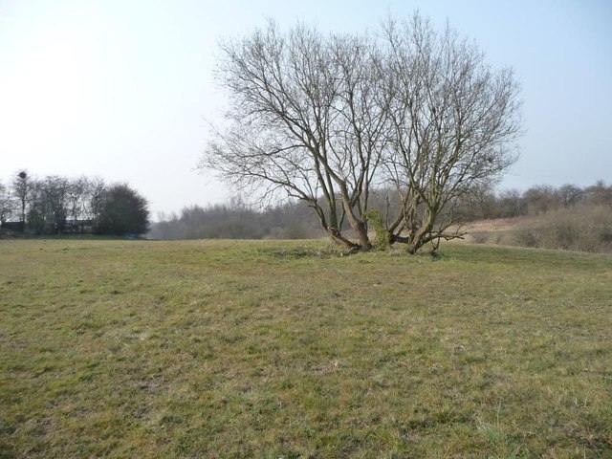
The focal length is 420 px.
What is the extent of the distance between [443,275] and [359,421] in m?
8.56

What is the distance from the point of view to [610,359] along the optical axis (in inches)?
183

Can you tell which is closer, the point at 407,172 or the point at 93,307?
the point at 93,307

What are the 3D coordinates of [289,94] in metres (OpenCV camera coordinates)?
(-0.67, -5.38, 16.52)

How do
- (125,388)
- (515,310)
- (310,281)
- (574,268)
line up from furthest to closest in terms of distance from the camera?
(574,268), (310,281), (515,310), (125,388)

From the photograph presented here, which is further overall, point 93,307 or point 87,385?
point 93,307

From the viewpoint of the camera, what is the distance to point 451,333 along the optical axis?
225 inches

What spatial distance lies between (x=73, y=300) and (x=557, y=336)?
8.17 metres

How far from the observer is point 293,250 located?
17.5 meters

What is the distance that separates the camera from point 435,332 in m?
5.75

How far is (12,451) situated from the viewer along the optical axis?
122 inches

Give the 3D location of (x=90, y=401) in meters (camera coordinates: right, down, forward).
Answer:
(-2.01, 1.60, 3.87)

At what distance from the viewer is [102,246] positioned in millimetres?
23672

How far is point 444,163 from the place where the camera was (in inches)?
592

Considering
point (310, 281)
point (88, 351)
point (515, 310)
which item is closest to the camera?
point (88, 351)

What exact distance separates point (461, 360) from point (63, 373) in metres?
4.39

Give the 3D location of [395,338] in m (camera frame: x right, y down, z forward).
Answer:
(1.18, 1.44, 5.46)

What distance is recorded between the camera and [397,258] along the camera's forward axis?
14.5 m

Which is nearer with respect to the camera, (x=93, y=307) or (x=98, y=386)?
(x=98, y=386)

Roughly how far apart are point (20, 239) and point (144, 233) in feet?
63.4

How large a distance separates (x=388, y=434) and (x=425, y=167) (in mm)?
13409

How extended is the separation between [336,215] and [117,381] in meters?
14.4

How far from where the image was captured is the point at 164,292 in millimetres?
8555
